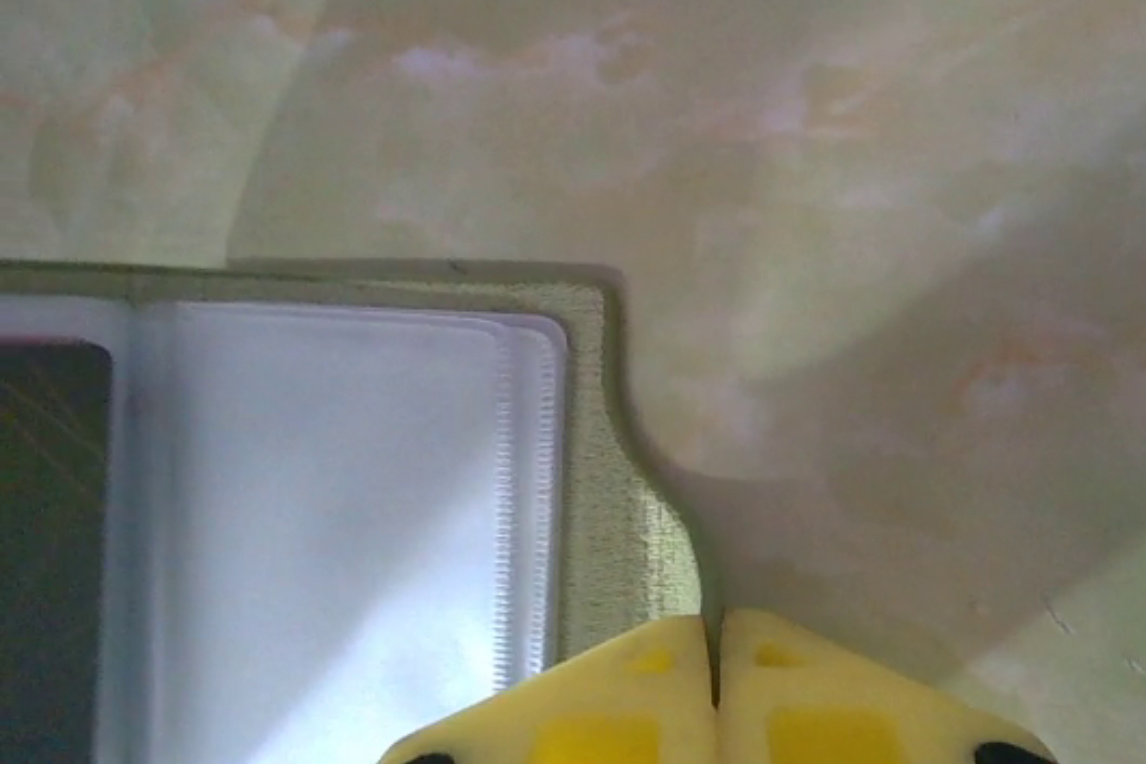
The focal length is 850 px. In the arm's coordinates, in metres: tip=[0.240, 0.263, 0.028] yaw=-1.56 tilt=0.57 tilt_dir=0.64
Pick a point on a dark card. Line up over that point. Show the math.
Dark card: pixel (44, 565)
Where the gripper would land: (760, 609)
Gap right in the image ≈ -0.116 m
Gap up in the image ≈ 0.001 m
Image right, in the arm's axes = (cos(yaw), sin(yaw)) = (cos(-1.56), sin(-1.56)) = (0.011, -1.000)
Image up, in the arm's axes = (-sin(yaw), cos(yaw)) = (1.000, 0.011)
Move = gap right × image right + gap up × image up = -0.116 × (0.011, -1.000) + 0.001 × (1.000, 0.011) = (0.000, 0.116) m
New position = tip + move = (0.240, 0.263) + (0.000, 0.116) = (0.240, 0.379) m
Length of the move = √(0.000² + 0.116²) = 0.116 m
Already lined up (within 0.02 m)? 0.116 ≥ 0.02, so no
